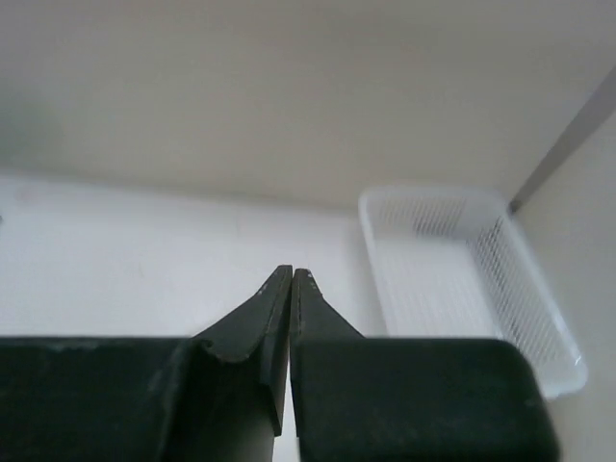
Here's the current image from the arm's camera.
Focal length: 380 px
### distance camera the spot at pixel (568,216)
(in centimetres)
56.0

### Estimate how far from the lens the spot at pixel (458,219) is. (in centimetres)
70.4

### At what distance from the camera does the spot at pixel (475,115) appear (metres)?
0.544

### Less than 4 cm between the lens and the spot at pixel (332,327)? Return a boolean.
false

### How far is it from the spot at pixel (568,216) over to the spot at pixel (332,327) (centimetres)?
61.2

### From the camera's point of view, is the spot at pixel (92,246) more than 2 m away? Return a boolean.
false

